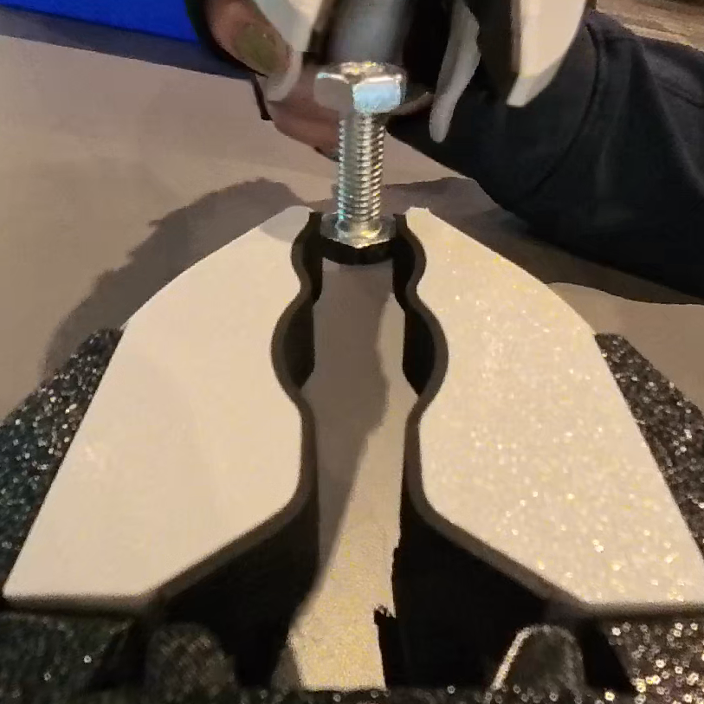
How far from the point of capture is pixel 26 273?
0.24 metres

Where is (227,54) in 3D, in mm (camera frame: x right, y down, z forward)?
(-42, -101, 223)

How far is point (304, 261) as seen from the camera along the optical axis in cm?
11.1

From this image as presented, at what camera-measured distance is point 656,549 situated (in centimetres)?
7.0

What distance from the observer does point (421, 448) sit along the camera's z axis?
0.262ft

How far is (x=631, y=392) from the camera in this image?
8.7 cm

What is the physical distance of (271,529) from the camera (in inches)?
2.84

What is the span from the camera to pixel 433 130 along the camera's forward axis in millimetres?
193

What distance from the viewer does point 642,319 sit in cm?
29.9

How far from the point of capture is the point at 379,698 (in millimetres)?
57
